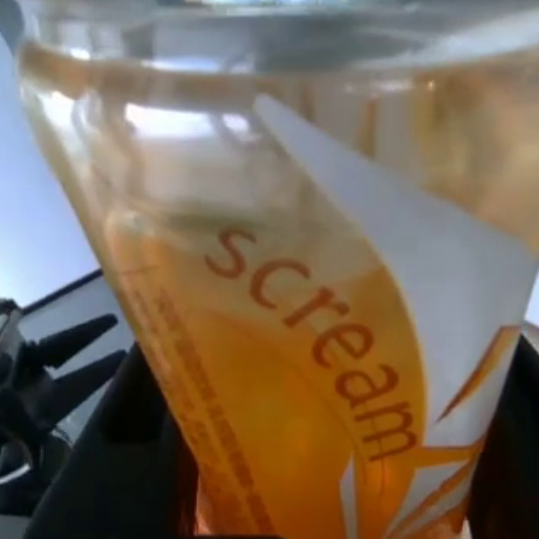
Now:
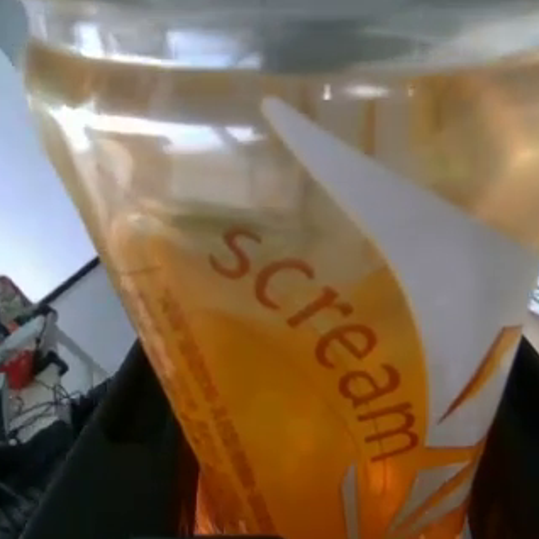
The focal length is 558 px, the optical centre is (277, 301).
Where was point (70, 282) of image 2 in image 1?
[41, 302]
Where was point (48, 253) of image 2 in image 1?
[25, 270]
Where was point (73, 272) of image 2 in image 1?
[47, 293]
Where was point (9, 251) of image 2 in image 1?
out of view
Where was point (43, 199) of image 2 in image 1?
[31, 216]
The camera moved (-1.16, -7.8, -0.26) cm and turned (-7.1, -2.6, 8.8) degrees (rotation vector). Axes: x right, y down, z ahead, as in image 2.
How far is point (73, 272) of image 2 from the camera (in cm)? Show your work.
Match in image 1: (47, 293)
Lens distortion: small
With the camera's turn undone = (47, 293) rotated by (7.1, 2.6, -8.8) degrees = (71, 258)
Shift in y = 258 - 272 = -14 px
Pixels from centre = 258 - 301 = -43 px
Depth = (focal length * move down - pixels from centre * move ahead) / shift = (558 * (-7.8) - (-43) * (-0.26)) / (-14) = (-4352.4 - 11.18) / (-14) = -4363.58 / (-14) = 311.7 cm
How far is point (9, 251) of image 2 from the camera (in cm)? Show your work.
Match in image 1: out of view, so can't triangulate
Estimated depth: about 291.3 cm
